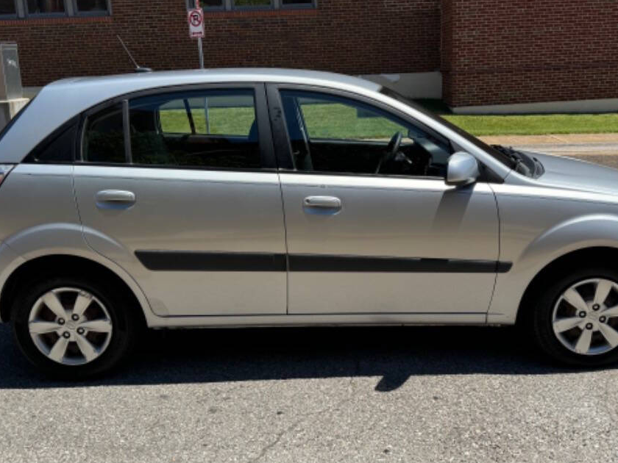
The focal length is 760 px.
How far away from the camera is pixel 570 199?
398cm

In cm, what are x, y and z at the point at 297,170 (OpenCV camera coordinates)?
(-6, -32, 403)

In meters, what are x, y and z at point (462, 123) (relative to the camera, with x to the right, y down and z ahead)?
(3.13, -2.22, 15.31)

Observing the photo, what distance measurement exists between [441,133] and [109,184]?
5.81 ft

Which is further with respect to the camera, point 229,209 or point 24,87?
point 24,87

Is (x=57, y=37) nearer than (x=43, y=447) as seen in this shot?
No

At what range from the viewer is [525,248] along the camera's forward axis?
3.98 meters

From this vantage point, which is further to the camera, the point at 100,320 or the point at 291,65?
the point at 291,65

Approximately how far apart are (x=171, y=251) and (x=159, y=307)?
0.34m

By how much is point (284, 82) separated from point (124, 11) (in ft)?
51.8

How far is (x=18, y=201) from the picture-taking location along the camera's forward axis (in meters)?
4.02

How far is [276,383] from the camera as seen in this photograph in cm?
413

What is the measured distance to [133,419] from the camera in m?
3.78

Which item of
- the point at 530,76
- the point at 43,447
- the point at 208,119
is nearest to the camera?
the point at 43,447

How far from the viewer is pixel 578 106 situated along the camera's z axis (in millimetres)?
16835

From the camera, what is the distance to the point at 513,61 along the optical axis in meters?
16.6

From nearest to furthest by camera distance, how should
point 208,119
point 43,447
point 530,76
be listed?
point 43,447 < point 208,119 < point 530,76

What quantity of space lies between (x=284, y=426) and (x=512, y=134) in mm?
11500

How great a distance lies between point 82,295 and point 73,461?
3.20 ft

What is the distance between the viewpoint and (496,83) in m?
16.7

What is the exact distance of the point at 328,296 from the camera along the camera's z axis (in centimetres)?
410

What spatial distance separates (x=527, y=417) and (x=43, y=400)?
246cm

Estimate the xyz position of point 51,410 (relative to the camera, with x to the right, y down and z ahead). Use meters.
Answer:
(-1.29, 0.90, 3.90)
